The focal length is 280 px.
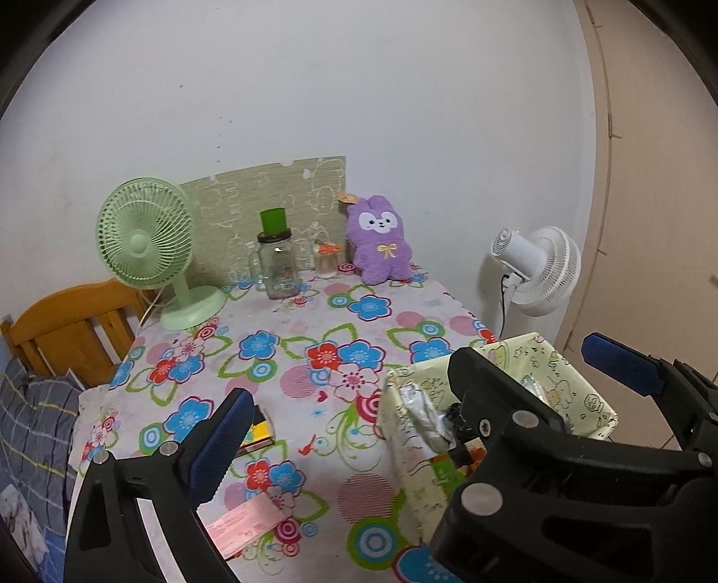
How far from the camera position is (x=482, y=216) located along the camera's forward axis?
0.772m

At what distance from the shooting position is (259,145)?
52.2 centimetres

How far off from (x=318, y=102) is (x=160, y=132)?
15.35 inches

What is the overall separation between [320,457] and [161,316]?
0.501 meters

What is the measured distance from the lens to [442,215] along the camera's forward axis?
29.01 inches

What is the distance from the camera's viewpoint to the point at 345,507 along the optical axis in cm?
22.3

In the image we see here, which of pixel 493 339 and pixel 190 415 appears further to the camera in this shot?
pixel 493 339

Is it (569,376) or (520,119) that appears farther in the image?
(520,119)

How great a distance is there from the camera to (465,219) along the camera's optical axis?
0.762m

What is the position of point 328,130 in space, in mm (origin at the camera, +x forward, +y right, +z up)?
(547, -80, 432)

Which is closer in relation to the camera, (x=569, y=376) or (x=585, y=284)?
(x=569, y=376)

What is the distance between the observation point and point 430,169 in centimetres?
65.9

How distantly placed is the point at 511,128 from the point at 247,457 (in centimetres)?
103.2

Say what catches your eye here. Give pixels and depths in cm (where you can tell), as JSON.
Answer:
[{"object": "yellow book", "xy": [258, 432], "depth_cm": 27.6}, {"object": "pink slip", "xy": [244, 524], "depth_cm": 19.5}, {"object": "green desk fan", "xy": [152, 246], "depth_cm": 36.4}, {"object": "small jar", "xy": [327, 262], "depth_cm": 63.5}, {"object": "white floor fan", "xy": [536, 269], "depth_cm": 67.7}, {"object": "wooden chair", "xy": [67, 327]}]

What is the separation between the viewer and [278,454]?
27.5 cm

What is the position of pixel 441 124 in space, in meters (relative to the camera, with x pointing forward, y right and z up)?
(0.595, 0.214, 0.509)

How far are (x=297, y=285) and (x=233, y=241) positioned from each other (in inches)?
8.63

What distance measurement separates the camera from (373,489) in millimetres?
240
